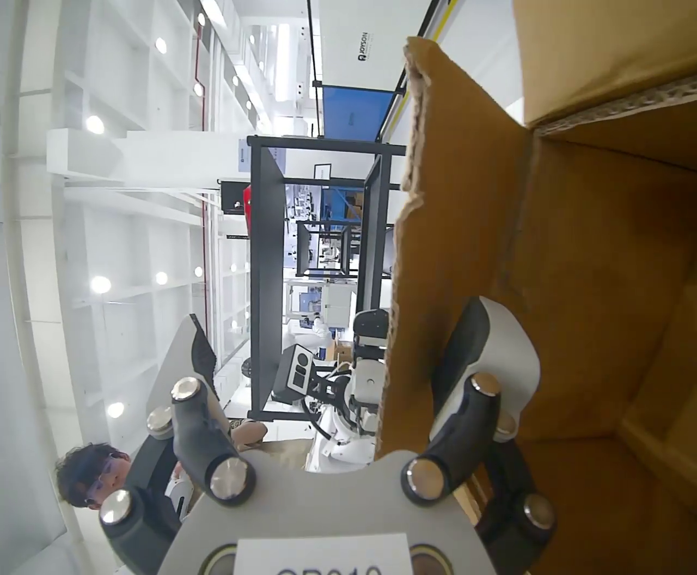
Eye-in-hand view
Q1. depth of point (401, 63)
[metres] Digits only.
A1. 2.171

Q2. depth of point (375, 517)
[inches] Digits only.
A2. 2.3

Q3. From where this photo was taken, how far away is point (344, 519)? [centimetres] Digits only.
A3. 5.9

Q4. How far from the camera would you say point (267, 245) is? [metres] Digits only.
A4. 0.784

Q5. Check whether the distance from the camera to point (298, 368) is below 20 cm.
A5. No.

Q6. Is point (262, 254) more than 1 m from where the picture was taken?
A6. No.

